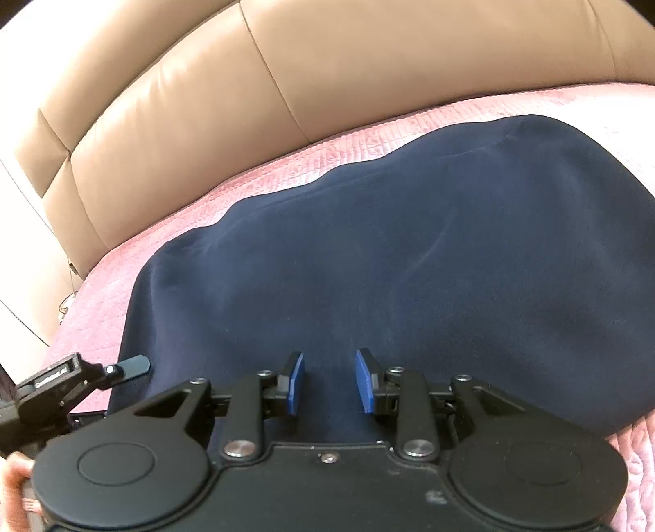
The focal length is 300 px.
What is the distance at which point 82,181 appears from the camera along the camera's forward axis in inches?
23.20

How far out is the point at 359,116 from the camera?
0.460 meters

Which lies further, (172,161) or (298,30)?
(172,161)

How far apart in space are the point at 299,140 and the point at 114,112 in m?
0.472

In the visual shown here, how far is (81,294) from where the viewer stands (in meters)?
0.698

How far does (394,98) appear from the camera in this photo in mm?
427

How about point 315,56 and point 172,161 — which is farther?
point 172,161

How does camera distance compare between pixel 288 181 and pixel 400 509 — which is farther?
pixel 288 181

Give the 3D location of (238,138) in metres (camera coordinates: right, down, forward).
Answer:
(-0.178, -0.275, 0.504)

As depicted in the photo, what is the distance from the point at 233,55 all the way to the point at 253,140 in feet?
0.567

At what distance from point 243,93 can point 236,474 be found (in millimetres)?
563

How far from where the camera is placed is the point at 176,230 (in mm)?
559

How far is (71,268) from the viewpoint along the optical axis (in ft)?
2.614

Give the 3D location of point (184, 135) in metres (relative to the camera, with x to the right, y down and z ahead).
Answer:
(-0.297, -0.298, 0.502)

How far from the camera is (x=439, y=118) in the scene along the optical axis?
40.2 cm

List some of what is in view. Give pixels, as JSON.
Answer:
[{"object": "folded navy sweatshirt", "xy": [409, 262]}]

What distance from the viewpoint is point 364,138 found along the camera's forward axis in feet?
1.461

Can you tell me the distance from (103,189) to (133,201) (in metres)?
0.114
